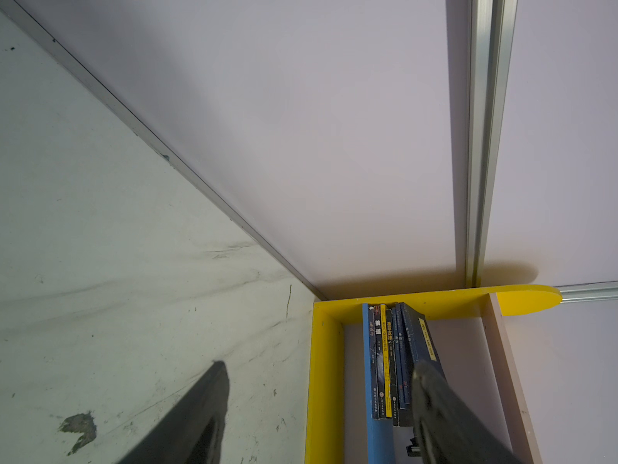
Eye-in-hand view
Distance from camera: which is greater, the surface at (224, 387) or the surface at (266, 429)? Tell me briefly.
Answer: the surface at (266, 429)
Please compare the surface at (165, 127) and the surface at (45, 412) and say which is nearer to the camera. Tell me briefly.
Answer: The surface at (45, 412) is in front.
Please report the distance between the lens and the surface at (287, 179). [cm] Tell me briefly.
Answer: Estimated at 42.0 cm.
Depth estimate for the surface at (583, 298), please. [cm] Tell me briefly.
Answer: 59.4 cm, roughly.
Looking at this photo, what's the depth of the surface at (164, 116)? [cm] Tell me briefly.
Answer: It's 35.2 cm away.
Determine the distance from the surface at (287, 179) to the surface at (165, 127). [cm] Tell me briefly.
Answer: approx 17.7 cm
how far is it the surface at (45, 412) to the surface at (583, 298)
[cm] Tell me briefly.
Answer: 95.0 cm or so.
